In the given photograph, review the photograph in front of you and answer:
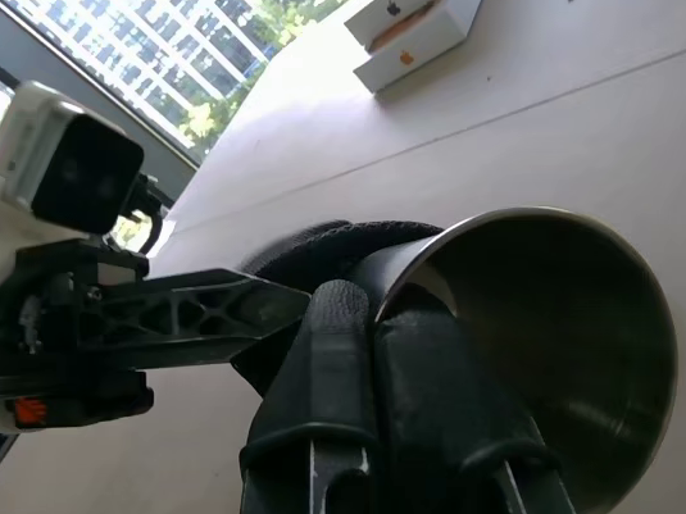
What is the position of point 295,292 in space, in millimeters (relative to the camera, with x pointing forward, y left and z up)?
(137, 13, -10)

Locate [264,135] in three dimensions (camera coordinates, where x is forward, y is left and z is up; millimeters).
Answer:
(604, 94, 144)

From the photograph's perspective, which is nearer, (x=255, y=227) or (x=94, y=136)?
(x=94, y=136)

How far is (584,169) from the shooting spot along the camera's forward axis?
20.4 cm

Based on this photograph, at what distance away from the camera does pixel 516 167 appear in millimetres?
234

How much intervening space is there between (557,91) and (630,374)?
0.583 feet

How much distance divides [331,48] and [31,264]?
1.740ft

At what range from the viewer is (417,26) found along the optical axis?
36.0cm

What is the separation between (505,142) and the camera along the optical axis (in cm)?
25.1

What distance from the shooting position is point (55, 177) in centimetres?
16.6

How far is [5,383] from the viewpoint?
14.6 centimetres

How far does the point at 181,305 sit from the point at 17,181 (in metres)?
0.073

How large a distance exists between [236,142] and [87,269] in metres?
0.552

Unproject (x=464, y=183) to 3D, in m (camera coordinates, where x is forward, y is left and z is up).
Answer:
(0.255, -0.060, 0.036)

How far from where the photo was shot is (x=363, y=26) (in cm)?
39.5

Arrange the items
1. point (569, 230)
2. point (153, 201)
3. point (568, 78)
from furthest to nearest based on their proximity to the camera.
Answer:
point (568, 78)
point (153, 201)
point (569, 230)

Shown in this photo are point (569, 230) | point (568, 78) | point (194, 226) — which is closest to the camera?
point (569, 230)

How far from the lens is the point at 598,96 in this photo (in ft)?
0.734

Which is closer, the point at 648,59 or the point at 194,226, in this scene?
the point at 648,59

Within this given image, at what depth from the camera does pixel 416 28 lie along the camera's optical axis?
36.1cm

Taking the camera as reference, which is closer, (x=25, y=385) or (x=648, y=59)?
(x=25, y=385)

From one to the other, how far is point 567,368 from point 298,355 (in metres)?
0.081

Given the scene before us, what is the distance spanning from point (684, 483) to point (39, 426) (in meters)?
0.178
